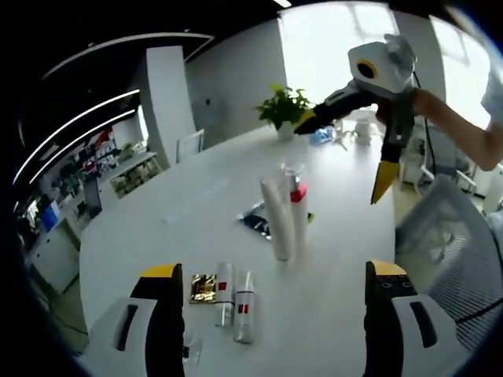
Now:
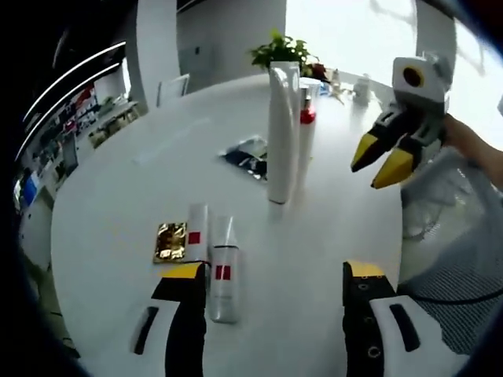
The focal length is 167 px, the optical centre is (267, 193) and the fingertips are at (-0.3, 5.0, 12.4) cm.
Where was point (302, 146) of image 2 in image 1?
[299, 214]
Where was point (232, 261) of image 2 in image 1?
[250, 302]
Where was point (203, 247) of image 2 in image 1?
[229, 292]
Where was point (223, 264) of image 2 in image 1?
[244, 304]
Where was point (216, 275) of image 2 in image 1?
[238, 310]
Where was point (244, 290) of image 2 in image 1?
[261, 323]
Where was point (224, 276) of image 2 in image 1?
[244, 311]
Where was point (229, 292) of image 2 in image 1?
[247, 322]
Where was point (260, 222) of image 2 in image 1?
[272, 276]
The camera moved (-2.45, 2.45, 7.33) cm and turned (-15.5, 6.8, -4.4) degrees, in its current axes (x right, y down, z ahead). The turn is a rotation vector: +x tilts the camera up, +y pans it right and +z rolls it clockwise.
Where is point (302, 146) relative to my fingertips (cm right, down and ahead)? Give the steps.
Same point in image 1: (299, 214)
Lens distortion: too large to triangulate
Depth by eye ~ 19.2 cm
Right of the camera ~ 4.1 cm
Down from the camera ~ -5.6 cm
Offset = (right, down, depth) - fingertips = (4.1, -5.6, 19.2) - (-0.3, 5.0, 12.4) = (4.4, -10.6, 6.8) cm
Between the fingers? no
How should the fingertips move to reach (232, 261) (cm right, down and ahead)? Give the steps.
Same point in image 1: (250, 302)
Lens distortion: too large to triangulate
Depth by eye ~ 15.8 cm
Right of the camera ~ -3.6 cm
Down from the camera ~ 7.0 cm
Offset = (right, down, depth) - fingertips = (-3.6, 7.0, 15.8) - (-0.3, 5.0, 12.4) = (-3.3, 2.0, 3.4) cm
Between the fingers? no
